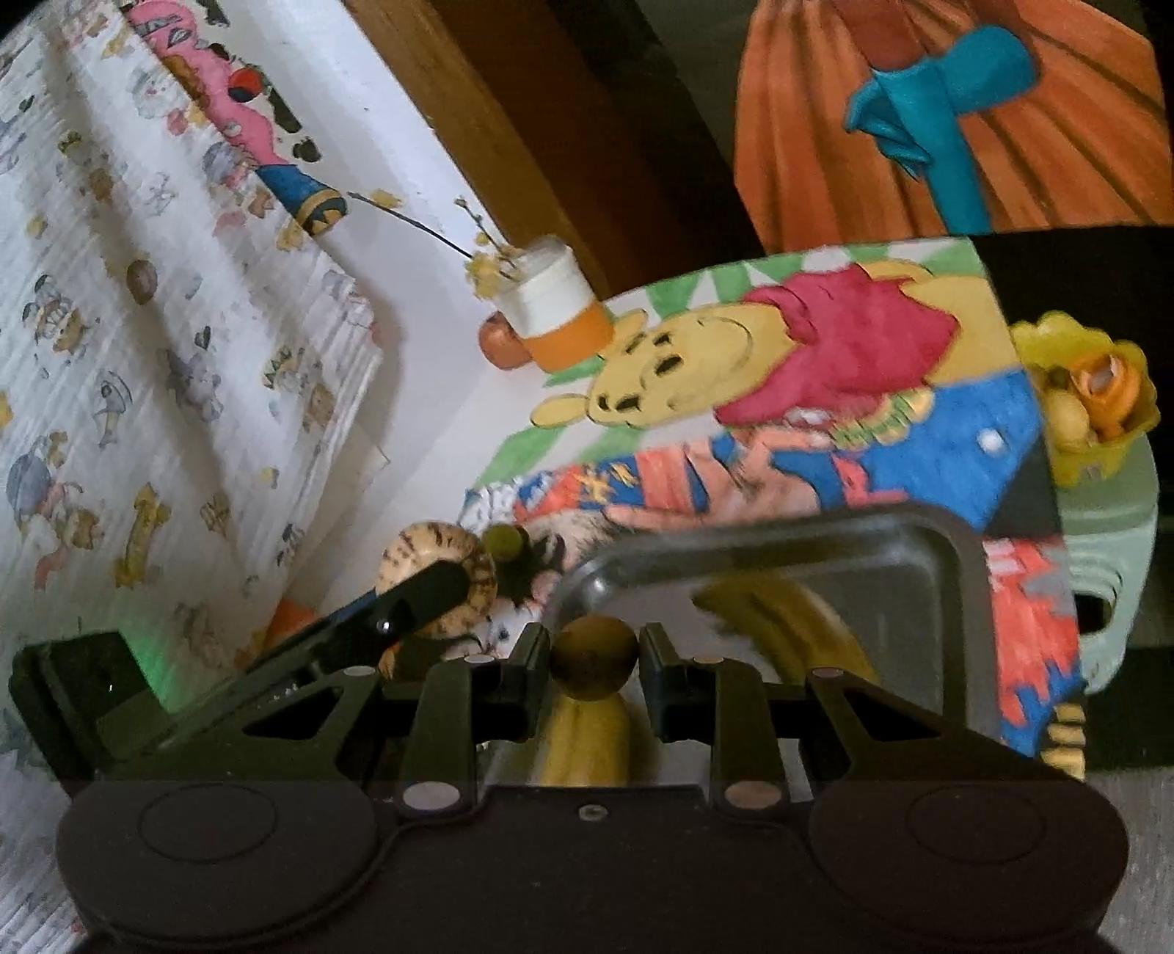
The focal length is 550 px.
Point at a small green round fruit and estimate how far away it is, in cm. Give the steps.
Position in the image: (593, 654)
Edges: (582, 700), (604, 616)
Size in the image = √((604 − 582)² + (700 − 616)²) = 87 px
Actual size ≈ 2.3 cm
Depth = focal length × actual size / size in the image = 550 × 2.3 / 87 = 14.5 cm
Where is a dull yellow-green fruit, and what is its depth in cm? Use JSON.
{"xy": [789, 621], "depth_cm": 18.3}
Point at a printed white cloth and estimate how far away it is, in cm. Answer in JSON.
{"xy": [189, 359], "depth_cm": 33.1}
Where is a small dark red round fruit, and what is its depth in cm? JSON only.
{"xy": [503, 349], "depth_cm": 53.9}
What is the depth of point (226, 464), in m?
0.36
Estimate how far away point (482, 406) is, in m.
0.54
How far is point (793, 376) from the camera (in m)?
0.31
